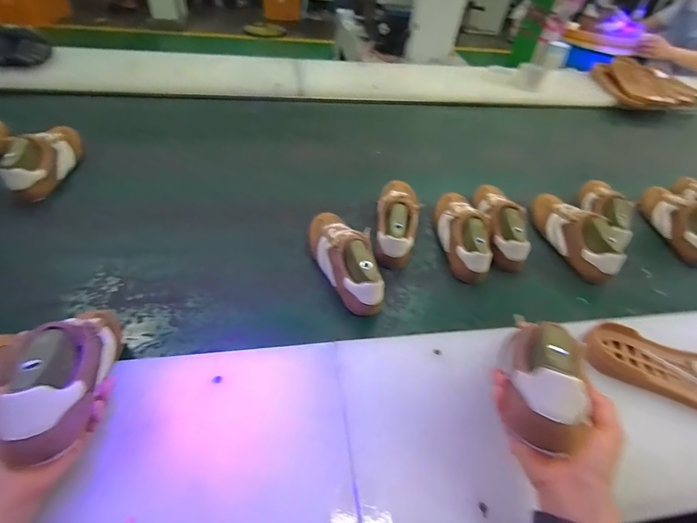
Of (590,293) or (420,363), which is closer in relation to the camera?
(420,363)

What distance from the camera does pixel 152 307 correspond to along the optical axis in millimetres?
579

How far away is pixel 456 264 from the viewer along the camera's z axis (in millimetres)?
668

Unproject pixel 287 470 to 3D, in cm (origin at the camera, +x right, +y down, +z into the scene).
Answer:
(-6.6, 22.7, 39.9)

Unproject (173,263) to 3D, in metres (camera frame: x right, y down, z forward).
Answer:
(-0.306, 0.004, 0.642)

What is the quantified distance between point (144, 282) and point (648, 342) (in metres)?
0.786

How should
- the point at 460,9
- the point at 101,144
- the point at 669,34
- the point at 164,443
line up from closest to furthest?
the point at 164,443 → the point at 101,144 → the point at 460,9 → the point at 669,34

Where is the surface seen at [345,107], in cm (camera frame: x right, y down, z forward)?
(-0.9, -41.6, 99.4)

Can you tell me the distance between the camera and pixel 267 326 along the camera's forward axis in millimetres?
597

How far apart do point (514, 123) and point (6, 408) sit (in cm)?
137.0

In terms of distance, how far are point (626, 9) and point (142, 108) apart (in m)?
1.998

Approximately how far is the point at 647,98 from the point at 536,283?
3.251 feet

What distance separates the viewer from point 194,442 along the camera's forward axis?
40.4 centimetres

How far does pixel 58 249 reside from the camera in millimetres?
750

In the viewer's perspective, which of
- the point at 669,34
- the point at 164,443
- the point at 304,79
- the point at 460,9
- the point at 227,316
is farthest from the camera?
the point at 669,34

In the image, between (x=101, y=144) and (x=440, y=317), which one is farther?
(x=101, y=144)

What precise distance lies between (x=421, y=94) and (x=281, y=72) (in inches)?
18.46

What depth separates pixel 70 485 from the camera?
0.346 m

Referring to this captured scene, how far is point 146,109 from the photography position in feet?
3.010

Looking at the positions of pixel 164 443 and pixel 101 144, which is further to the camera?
pixel 101 144

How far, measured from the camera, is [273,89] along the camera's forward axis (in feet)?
3.571

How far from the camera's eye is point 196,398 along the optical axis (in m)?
0.433

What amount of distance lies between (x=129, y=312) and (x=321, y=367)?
12.64 inches
